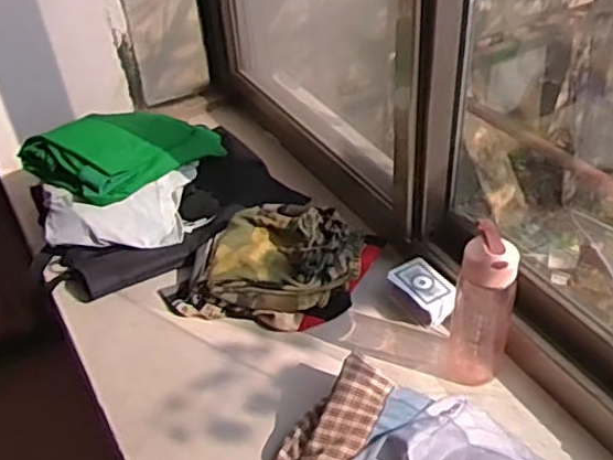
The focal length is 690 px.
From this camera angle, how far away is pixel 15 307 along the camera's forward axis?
1.553 m

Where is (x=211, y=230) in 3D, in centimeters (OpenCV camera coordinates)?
(-13.9, 0.0, 102.0)

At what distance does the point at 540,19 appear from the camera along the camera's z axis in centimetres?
270.4

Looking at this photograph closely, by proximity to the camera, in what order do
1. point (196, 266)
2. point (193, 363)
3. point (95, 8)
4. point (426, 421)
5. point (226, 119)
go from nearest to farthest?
1. point (426, 421)
2. point (193, 363)
3. point (196, 266)
4. point (95, 8)
5. point (226, 119)

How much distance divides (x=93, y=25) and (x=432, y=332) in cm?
74.5

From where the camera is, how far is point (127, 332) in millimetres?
915

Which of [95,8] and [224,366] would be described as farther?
[95,8]

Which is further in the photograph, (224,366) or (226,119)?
(226,119)

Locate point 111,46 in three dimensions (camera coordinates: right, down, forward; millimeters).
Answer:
(-330, -311, 1188)

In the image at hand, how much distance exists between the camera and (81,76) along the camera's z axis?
1.193 meters

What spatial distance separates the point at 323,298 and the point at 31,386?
41.81 inches

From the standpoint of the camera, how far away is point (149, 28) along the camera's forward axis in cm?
208.8

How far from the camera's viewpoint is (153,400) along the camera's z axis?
82.2cm

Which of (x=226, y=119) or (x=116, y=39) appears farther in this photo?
(x=226, y=119)

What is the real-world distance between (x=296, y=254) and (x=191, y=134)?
312 millimetres

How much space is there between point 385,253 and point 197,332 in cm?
29.1

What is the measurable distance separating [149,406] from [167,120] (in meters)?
0.487

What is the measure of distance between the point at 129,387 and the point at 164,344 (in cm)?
7.5

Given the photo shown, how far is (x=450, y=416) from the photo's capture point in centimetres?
72.9

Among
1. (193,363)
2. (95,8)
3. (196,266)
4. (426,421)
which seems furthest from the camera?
(95,8)

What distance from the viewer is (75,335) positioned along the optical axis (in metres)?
0.915

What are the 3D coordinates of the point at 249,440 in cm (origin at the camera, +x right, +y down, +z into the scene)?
(-6.4, 23.9, 78.7)

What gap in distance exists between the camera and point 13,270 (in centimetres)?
147.8
